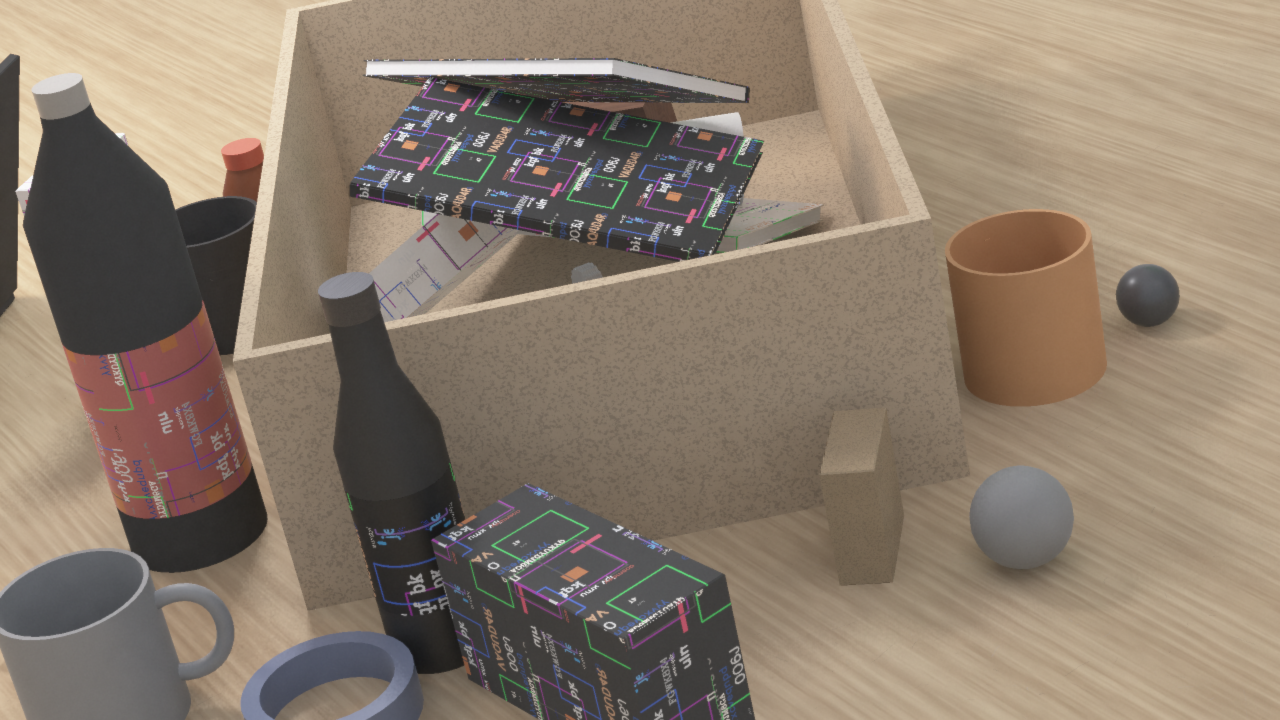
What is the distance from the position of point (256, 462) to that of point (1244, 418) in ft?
2.096

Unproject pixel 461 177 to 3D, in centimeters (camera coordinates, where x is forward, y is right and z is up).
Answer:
(163.9, -11.4, 11.6)

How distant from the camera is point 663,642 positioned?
1280mm

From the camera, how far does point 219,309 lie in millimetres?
1831

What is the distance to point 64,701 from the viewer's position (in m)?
1.397

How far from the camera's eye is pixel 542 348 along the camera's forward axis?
57.26 inches

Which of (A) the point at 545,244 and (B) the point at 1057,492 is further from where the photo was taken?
(A) the point at 545,244

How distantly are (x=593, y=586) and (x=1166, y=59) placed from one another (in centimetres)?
88.8

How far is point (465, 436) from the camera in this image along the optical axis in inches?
58.12

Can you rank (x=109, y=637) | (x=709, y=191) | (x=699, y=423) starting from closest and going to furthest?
1. (x=109, y=637)
2. (x=699, y=423)
3. (x=709, y=191)

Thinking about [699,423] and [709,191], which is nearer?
[699,423]

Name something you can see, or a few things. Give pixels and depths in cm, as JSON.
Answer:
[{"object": "book", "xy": [566, 79], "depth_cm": 169.8}, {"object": "bottle", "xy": [138, 340], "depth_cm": 151.7}]

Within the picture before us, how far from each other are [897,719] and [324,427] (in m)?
0.376

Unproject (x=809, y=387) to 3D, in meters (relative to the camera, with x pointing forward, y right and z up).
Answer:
(1.478, 0.098, -0.016)

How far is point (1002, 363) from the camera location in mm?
1562

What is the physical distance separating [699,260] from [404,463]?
0.206 m

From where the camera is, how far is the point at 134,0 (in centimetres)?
264.4

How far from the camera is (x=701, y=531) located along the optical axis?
4.973ft
